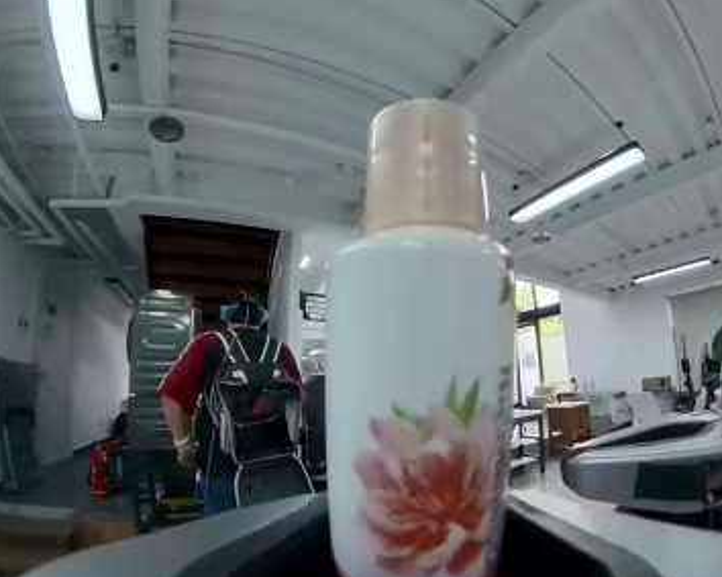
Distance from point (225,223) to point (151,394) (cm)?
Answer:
They're about 173 cm apart.
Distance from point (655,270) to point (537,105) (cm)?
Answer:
They're about 379 cm apart.
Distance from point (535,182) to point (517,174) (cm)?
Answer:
They're about 24 cm apart.
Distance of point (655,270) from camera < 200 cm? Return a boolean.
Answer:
False
